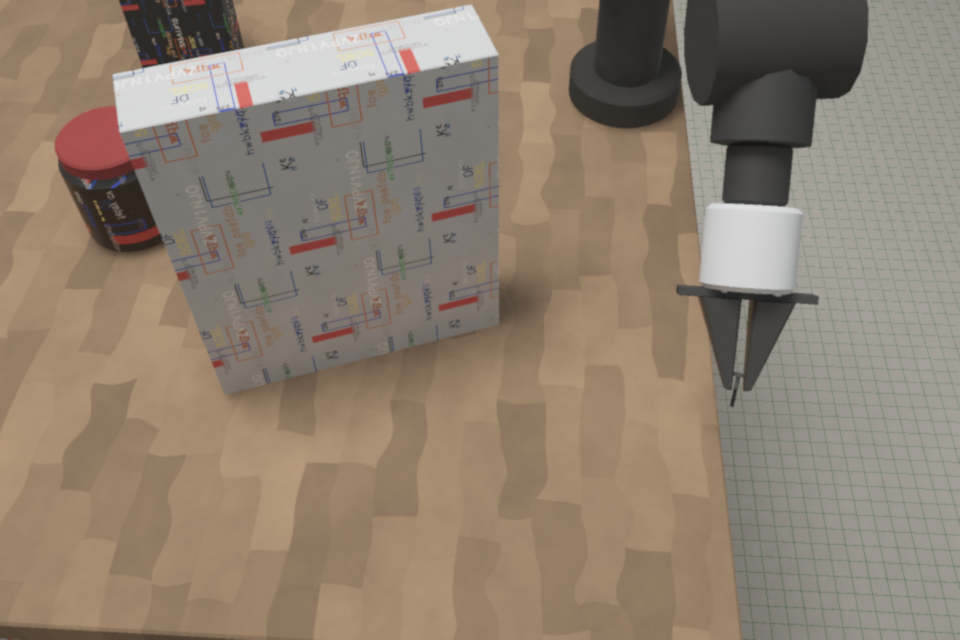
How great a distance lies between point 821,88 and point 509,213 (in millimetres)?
335

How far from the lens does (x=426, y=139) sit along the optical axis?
62.4cm

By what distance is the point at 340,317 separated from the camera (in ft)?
2.401

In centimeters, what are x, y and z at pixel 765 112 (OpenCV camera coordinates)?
(17.8, -12.9, 59.7)

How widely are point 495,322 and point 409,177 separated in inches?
7.51

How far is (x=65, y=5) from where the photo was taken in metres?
1.100

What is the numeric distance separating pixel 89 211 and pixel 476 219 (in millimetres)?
352

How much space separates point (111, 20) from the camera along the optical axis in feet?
3.543

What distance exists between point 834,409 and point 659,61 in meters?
1.015

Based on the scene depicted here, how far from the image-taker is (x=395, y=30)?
0.606 metres

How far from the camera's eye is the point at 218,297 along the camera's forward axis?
0.676 meters

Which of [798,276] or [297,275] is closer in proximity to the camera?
[297,275]

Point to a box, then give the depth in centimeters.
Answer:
(326, 191), 63.1 centimeters

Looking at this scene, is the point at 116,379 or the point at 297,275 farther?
the point at 116,379

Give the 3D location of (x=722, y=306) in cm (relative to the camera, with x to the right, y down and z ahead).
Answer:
(16.0, -0.9, 63.1)

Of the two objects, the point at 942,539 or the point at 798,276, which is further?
the point at 798,276

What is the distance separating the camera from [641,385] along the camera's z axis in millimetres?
761

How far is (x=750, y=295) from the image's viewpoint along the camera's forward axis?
0.632 metres
